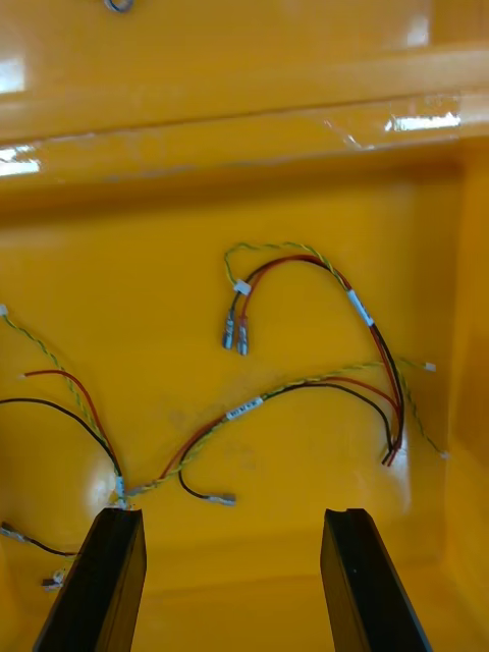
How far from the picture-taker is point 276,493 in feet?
0.854

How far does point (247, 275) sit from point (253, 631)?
231 mm

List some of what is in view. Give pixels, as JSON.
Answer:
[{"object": "black cable", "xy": [67, 412]}]

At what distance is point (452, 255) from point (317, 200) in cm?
8.2

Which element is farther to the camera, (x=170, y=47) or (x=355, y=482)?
(x=355, y=482)

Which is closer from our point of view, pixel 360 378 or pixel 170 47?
pixel 170 47

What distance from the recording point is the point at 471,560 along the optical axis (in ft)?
0.830

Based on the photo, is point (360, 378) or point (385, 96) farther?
point (360, 378)

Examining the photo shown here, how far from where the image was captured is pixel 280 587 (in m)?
0.281

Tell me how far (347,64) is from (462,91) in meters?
0.041

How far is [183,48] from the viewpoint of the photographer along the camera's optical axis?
0.608ft

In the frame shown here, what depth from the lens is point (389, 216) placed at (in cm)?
21.2

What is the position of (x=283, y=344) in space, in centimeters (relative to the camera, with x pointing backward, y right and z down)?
(-23.1, 2.7, 1.1)

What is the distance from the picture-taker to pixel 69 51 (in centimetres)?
18.4

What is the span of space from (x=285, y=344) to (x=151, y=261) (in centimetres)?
8.8

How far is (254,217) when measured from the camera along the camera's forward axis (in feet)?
0.687

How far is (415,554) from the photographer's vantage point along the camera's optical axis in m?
0.282

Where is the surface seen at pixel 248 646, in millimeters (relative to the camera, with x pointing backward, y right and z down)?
(-252, 8, 204)
